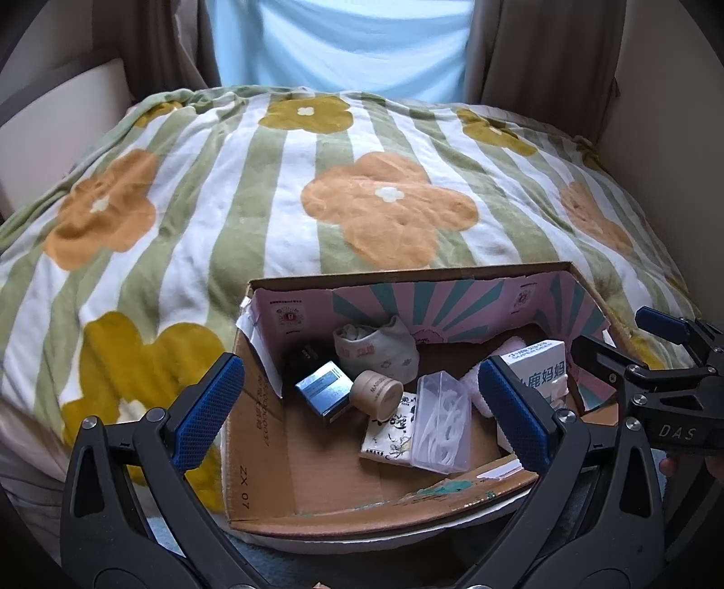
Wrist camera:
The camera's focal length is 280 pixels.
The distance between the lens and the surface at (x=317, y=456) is 19 cm.
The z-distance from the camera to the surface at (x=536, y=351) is 19 cm.
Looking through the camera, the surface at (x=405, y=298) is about 23 cm away.
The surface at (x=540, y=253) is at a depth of 34 cm.
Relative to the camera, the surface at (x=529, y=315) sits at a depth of 28 cm.
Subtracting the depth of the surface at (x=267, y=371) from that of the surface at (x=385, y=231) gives 18 cm.
